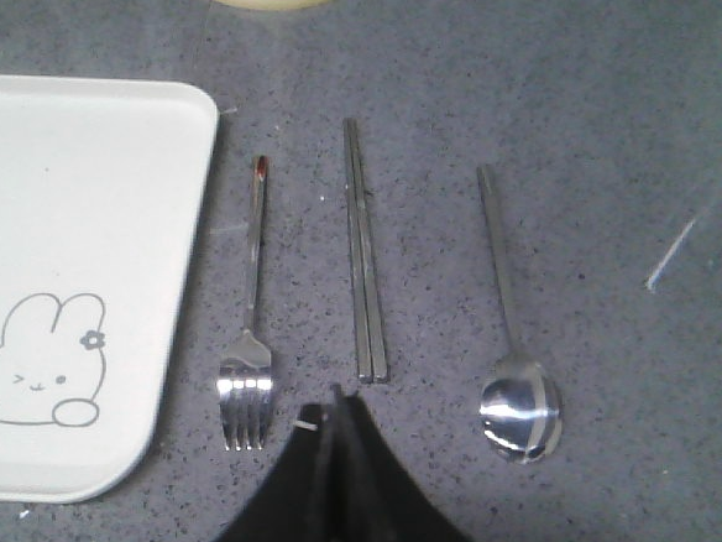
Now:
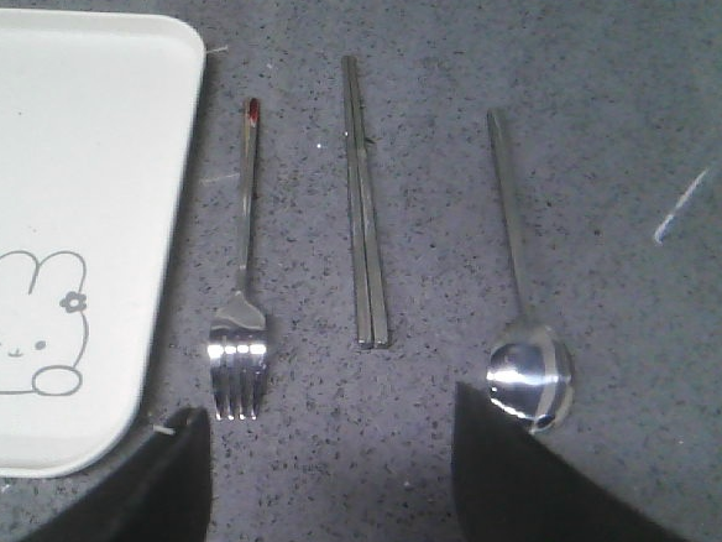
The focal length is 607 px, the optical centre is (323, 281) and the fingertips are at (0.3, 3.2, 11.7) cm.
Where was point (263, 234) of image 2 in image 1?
[270, 277]
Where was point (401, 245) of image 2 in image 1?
[398, 288]
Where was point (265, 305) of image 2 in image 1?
[271, 342]
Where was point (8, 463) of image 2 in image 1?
[28, 489]
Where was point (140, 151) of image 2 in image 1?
[157, 203]
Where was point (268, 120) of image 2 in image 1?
[275, 175]
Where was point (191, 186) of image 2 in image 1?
[203, 234]
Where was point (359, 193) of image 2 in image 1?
[359, 240]
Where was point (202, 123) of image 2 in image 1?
[214, 177]
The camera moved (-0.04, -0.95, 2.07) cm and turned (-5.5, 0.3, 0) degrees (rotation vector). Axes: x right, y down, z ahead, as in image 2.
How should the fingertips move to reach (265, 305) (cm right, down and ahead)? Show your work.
Match in image 1: (271, 342)
Lens distortion: small
With the camera's turn undone = (271, 342) rotated by (5.5, -0.3, 0) degrees = (268, 284)
Shift in y = 284 - 305 = -21 px
Pixels from centre = 284 - 281 = 3 px
Depth = (focal length · move down - pixels from centre · move ahead) / shift = (607 · (-0.95) - 3 · 2.07) / (-21) = (-576.65 - 6.21) / (-21) = -582.86 / (-21) = 27.8 cm
Right of the camera = (x - centre x) · depth / focal length = (265 - 323) · 27.8 / 607 = -2.7 cm
Down from the camera = (y - centre y) · depth / focal length = (305 - 281) · 27.8 / 607 = 1.1 cm
From the fingertips = (right, down, depth) - fingertips = (-2.7, 1.1, 27.8) - (0.3, 3.2, 11.7) = (-3.0, -2.1, 16.1) cm
Between the fingers? no
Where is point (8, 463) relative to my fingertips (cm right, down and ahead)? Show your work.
Match in image 1: (28, 489)
Lens distortion: small
With the camera's turn undone = (28, 489) rotated by (5.5, -0.3, 0) degrees = (32, 426)
Shift in y = 426 - 463 = -37 px
Pixels from centre = 426 - 281 = 145 px
Depth = (focal length · move down - pixels from centre · move ahead) / shift = (607 · (-0.95) - 145 · 2.07) / (-37) = (-576.65 - 300.15) / (-37) = -876.8 / (-37) = 23.7 cm
Right of the camera = (x - centre x) · depth / focal length = (8 - 323) · 23.7 / 607 = -12.3 cm
Down from the camera = (y - centre y) · depth / focal length = (463 - 281) · 23.7 / 607 = 7.1 cm
From the fingertips = (right, down, depth) - fingertips = (-12.3, 7.1, 23.7) - (0.3, 3.2, 11.7) = (-12.6, 3.9, 12.0) cm
Between the fingers? no
